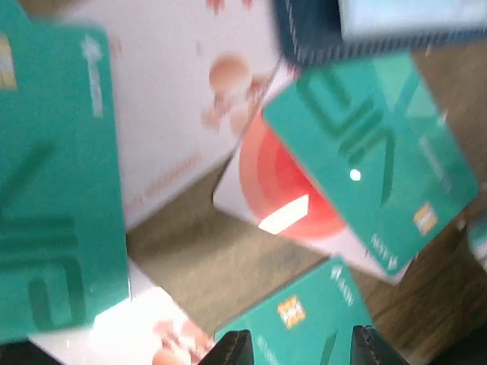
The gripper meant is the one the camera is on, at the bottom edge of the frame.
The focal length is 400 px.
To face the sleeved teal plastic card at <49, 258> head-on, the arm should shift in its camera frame up.
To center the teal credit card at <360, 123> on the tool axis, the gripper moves 0.020 metres right and 0.041 metres up.
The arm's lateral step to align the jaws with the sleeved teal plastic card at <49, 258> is 0.071 metres left.
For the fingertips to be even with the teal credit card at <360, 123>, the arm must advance 0.064 metres.
